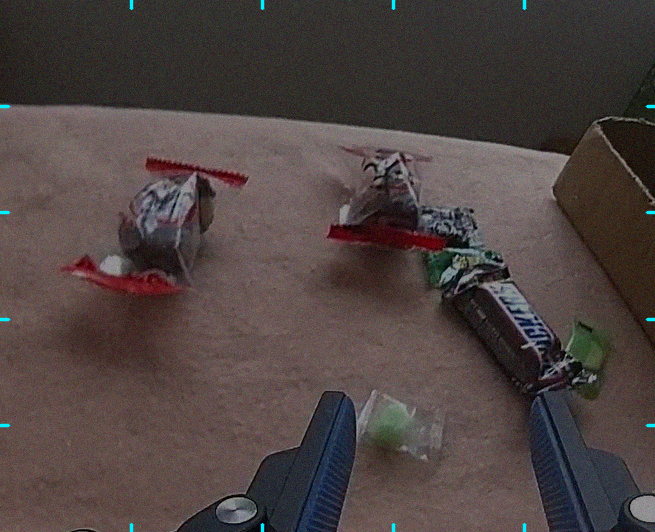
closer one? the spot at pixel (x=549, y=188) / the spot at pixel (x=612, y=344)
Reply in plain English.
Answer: The spot at pixel (x=612, y=344), by the look of it.
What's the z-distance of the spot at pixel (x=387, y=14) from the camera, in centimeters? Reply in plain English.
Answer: I'd estimate 70.9 centimeters.
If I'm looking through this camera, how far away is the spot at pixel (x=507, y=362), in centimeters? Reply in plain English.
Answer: Depth: 23.2 centimeters.
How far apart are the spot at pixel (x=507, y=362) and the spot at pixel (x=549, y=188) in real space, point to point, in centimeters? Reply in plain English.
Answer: The distance is about 16.6 centimeters.
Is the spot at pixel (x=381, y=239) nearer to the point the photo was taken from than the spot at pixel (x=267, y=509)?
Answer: No
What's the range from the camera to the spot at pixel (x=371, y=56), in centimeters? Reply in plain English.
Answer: I'd say 76.0 centimeters.
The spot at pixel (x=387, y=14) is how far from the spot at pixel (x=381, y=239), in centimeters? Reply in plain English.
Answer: Looks like 56.8 centimeters.
